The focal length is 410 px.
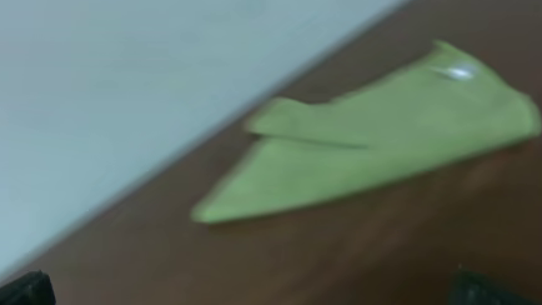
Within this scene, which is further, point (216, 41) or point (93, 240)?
point (216, 41)

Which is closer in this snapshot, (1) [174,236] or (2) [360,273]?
(2) [360,273]

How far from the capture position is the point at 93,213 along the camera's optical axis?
1.928ft

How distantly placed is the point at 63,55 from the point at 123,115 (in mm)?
112

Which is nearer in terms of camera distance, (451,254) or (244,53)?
(451,254)

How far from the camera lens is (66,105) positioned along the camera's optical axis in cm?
54.7

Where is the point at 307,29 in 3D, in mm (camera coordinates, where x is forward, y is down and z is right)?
(600, -181, 53)

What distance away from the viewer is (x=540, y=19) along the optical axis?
0.42 metres

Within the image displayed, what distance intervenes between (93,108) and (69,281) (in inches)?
9.27

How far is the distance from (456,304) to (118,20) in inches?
21.07

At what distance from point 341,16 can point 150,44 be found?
0.28 meters

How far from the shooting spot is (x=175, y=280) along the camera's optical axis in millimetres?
395

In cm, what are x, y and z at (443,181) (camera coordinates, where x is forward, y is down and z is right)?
(33.1, 2.3, 13.7)

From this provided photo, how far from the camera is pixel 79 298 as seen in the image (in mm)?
450

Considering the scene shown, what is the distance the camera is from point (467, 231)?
291 mm

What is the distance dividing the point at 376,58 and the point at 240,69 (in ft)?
0.64

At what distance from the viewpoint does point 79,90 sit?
54.3 cm

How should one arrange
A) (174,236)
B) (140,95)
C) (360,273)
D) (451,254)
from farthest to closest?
(140,95) > (174,236) > (360,273) > (451,254)

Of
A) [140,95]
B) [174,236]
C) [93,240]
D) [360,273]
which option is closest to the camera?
[360,273]

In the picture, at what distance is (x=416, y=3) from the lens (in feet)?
1.88

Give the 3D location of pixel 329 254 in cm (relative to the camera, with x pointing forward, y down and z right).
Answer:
(33.2, 8.3, 4.7)

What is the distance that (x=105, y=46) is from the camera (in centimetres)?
53.1

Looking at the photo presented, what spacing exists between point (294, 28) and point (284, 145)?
20.9 centimetres
